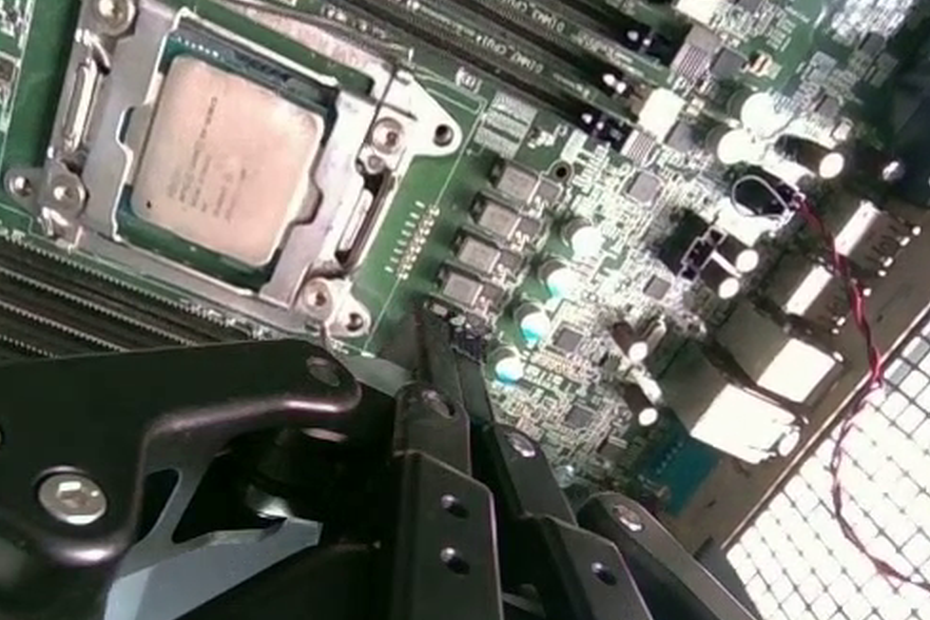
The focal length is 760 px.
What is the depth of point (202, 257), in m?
0.20
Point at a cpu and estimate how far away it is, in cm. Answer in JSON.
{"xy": [227, 158], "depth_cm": 18.4}
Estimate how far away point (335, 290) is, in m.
0.20
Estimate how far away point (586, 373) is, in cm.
22.3
